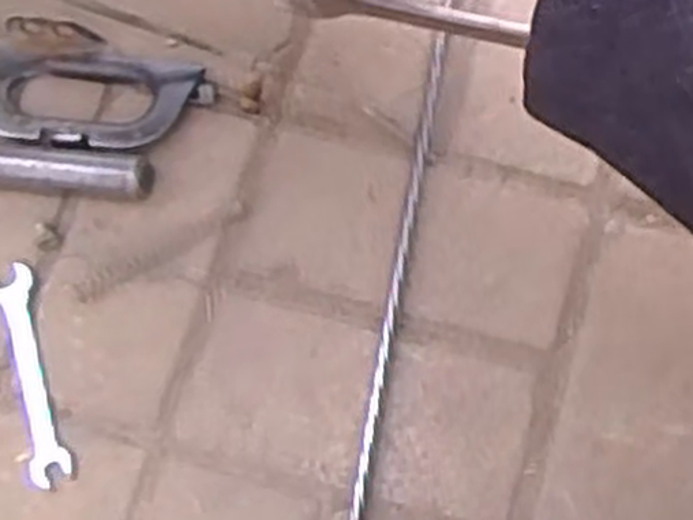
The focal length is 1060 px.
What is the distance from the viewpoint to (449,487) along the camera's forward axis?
0.586 m

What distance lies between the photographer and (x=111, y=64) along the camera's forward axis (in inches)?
26.42

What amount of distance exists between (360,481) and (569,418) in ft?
0.398

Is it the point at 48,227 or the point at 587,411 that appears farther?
the point at 48,227

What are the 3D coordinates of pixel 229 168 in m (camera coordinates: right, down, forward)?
(-0.069, -0.054, 0.645)

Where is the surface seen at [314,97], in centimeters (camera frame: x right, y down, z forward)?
(-1.9, -9.8, 65.0)

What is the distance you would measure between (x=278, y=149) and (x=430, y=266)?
4.60 inches

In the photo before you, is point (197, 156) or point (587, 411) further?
point (197, 156)

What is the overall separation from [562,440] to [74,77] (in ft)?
1.204

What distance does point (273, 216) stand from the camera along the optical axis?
63.4cm

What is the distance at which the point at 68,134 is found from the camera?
649mm

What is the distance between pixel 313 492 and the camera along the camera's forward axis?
593 millimetres

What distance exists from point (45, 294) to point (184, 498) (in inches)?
5.80

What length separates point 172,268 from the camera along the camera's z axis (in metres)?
0.636

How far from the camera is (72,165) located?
638mm

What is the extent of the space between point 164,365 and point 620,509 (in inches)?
10.62

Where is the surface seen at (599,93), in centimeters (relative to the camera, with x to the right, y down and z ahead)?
(5.1, -3.4, 21.1)

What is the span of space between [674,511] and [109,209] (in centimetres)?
37.0

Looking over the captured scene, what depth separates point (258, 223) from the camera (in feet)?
2.081

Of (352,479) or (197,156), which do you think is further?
(197,156)

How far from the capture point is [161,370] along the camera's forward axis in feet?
2.041
